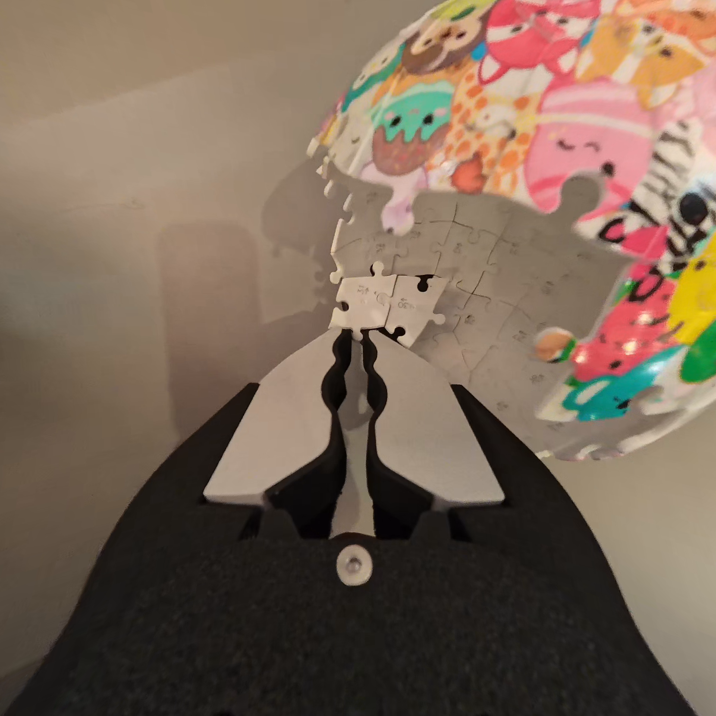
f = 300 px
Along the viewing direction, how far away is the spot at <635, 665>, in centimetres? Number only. 4.3
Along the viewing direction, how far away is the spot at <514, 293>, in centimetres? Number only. 8.6
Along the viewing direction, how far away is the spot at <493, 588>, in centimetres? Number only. 4.7
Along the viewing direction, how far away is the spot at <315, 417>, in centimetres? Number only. 8.2
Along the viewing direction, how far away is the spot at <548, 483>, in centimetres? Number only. 6.7
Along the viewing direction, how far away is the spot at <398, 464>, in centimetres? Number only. 7.0
